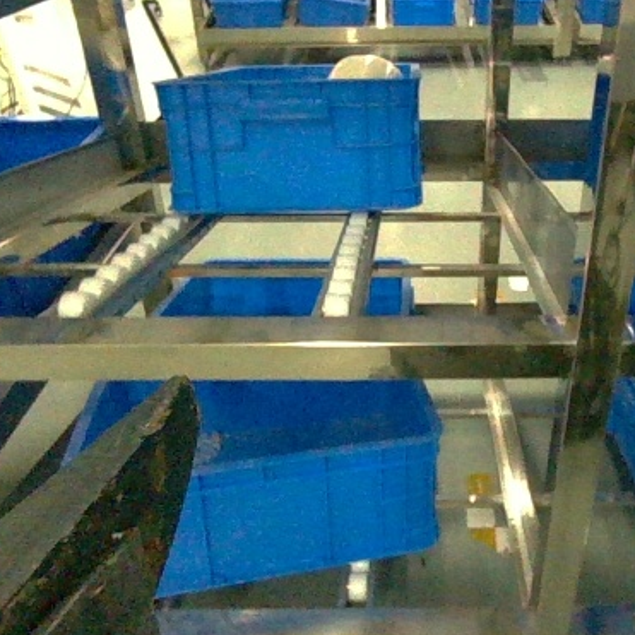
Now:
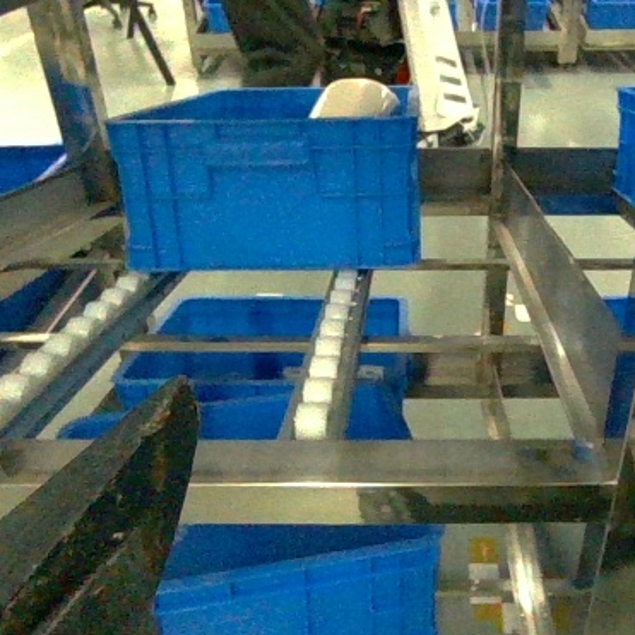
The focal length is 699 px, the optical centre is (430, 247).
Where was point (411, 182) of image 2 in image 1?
[414, 136]
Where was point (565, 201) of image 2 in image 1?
[553, 168]
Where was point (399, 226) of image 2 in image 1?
[404, 173]
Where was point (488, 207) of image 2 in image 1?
[483, 173]
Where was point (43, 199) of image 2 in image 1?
[85, 162]
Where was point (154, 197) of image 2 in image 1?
[195, 148]
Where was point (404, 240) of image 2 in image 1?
[408, 185]
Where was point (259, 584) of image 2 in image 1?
[287, 468]
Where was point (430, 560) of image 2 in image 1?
[430, 454]
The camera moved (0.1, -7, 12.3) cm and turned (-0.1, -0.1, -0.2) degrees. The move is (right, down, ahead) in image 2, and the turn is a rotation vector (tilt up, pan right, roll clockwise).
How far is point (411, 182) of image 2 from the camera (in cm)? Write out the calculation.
Match in image 1: (414, 136)
Lens distortion: small
Corrected for the turn = (414, 136) rotated by (0.1, 0.1, 0.2) degrees = (416, 135)
Shift in y = 135 - 182 = -47 px
Pixels from centre = 135 - 247 = -112 px
Depth = (focal length · move down - pixels from centre · move ahead) / shift = (699 · (-7) - (-112) · 12.3) / (-47) = (-4893 - (-1377.6)) / (-47) = -3515.4 / (-47) = 74.8 cm
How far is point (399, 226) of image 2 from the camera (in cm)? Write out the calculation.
Match in image 1: (404, 173)
Lens distortion: small
Corrected for the turn = (404, 173) rotated by (0.1, 0.1, 0.2) degrees = (405, 172)
Shift in y = 172 - 226 = -54 px
Pixels from centre = 172 - 247 = -75 px
Depth = (focal length · move down - pixels from centre · move ahead) / shift = (699 · (-7) - (-75) · 12.3) / (-54) = (-4893 - (-922.5)) / (-54) = -3970.5 / (-54) = 73.5 cm
